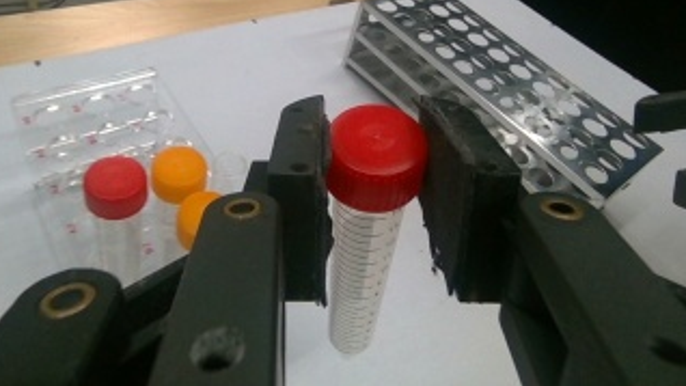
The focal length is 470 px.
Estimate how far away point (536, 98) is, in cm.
35.6
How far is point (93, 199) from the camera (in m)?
0.157
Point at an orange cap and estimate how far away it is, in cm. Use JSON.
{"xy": [180, 164], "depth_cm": 17.7}
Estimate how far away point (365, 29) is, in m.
0.430
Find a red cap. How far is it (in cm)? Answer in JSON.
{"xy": [115, 186], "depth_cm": 15.9}
